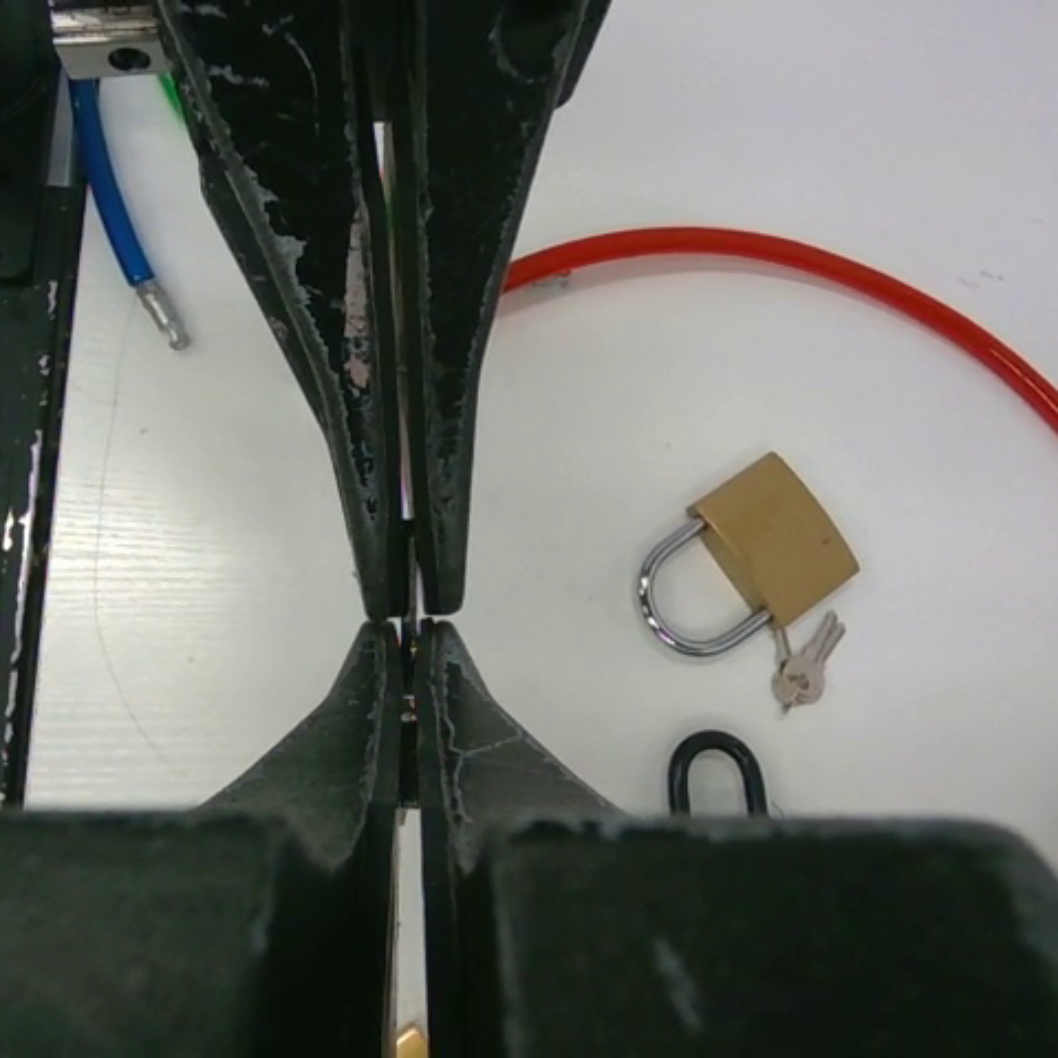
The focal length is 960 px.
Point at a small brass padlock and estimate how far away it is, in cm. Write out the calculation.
Position in the image: (761, 523)
Opposite edges: (651, 627), (821, 508)
Apparent size = √((821 - 651)² + (627 - 508)²) = 208 px
Real size ≈ 9.6 cm
Depth = focal length × real size / apparent size = 960 × 9.6 / 208 = 44.3 cm
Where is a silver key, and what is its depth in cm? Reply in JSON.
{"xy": [801, 666], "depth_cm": 42.0}
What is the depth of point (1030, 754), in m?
0.432
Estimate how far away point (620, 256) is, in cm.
45.5
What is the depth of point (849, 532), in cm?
44.6
